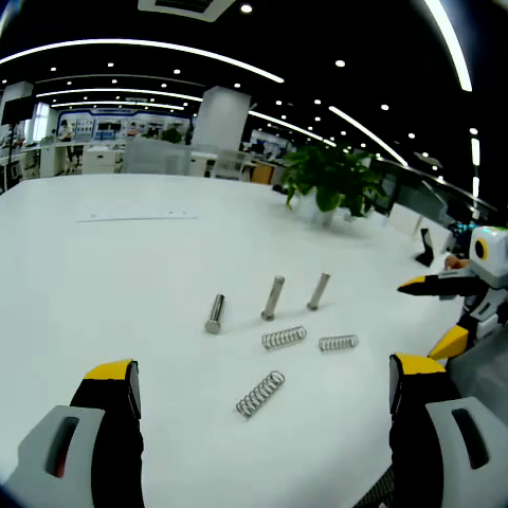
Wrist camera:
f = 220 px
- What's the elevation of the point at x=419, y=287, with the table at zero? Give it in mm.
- Its height is 85 millimetres.
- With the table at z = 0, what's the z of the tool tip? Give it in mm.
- The tips are 86 millimetres up.
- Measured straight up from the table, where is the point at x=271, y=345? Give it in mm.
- Its height is 0 millimetres.
